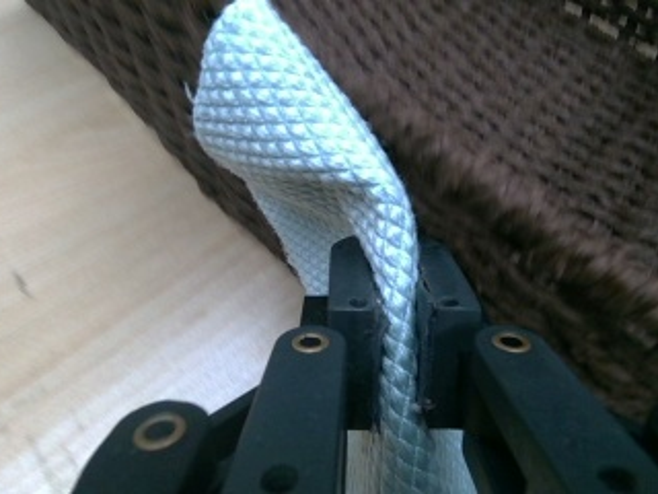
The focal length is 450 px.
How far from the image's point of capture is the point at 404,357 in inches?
3.29

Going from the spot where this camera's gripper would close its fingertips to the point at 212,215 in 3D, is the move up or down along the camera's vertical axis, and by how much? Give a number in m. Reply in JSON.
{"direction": "up", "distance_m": 0.023}

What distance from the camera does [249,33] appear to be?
0.090 m

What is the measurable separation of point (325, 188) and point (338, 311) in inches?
1.17

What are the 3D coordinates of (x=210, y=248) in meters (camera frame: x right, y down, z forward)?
(-0.055, 0.000, 0.209)

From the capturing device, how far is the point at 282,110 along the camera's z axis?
0.090 metres

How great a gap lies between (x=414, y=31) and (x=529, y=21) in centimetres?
8.5

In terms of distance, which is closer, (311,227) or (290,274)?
(311,227)

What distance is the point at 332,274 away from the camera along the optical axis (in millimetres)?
88

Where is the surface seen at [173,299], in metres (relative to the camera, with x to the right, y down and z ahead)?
(-0.068, 0.023, 0.197)

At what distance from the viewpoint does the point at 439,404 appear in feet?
0.263

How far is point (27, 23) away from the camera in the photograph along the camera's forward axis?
0.269 meters

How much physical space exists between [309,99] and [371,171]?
0.019 metres

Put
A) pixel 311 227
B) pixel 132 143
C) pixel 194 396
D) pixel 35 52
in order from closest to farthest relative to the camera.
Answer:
pixel 311 227
pixel 194 396
pixel 132 143
pixel 35 52

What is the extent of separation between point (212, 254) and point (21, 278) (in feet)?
0.272

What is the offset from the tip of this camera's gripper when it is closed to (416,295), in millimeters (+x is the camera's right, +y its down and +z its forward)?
(5, 2, -26)

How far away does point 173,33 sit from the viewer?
15.0cm

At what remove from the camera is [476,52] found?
275mm

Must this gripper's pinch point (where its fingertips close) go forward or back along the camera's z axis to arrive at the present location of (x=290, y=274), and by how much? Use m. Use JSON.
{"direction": "forward", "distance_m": 0.091}

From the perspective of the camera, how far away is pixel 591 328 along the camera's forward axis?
0.346 feet

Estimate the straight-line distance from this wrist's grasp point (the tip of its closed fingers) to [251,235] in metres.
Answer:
0.112

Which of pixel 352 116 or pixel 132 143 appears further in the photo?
pixel 132 143

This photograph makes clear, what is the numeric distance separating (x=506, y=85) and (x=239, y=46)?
0.220m

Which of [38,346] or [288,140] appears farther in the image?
[38,346]

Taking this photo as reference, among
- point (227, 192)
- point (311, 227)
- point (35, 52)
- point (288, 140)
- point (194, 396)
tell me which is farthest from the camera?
point (35, 52)

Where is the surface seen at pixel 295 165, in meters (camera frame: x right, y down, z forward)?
(-0.007, -0.017, 0.093)

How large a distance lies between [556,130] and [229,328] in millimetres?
207
